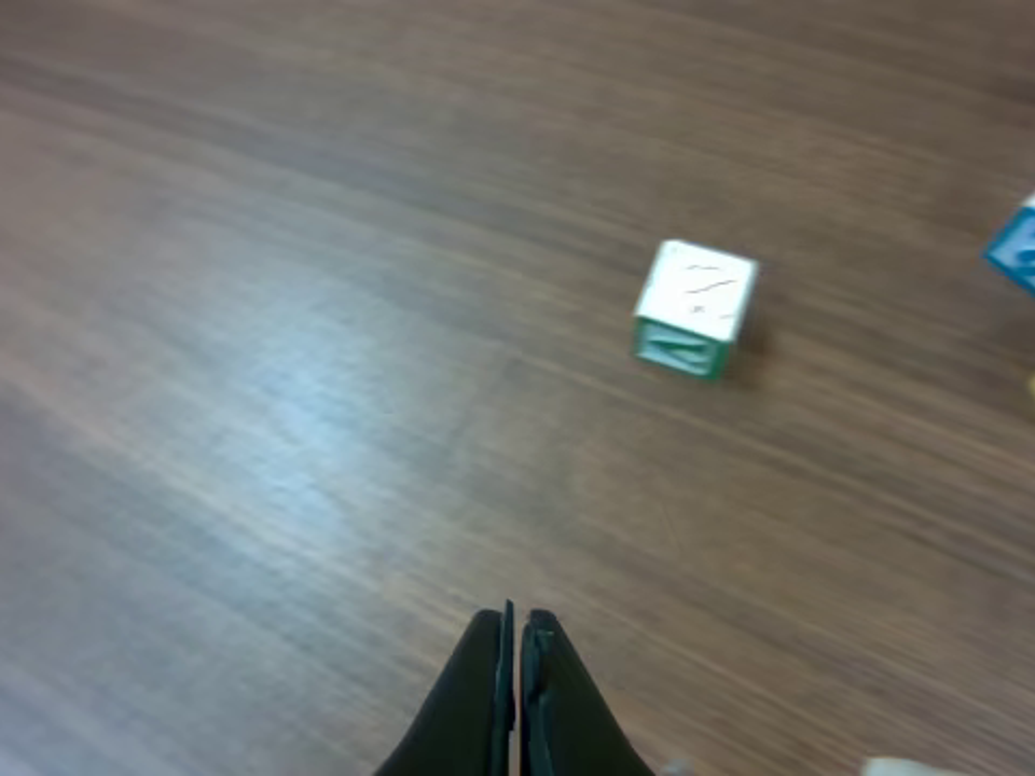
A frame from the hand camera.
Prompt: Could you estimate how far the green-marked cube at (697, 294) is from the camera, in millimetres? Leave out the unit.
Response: 220

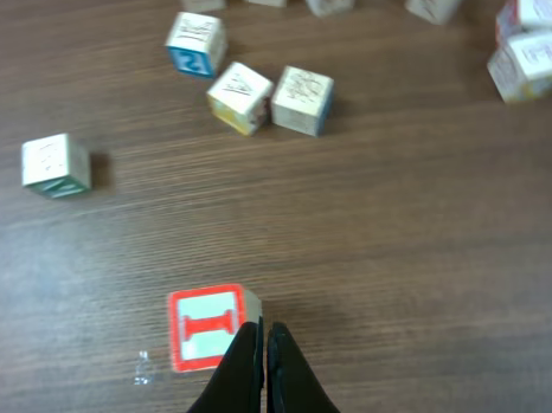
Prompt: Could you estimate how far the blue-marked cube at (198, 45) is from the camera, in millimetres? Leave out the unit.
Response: 263

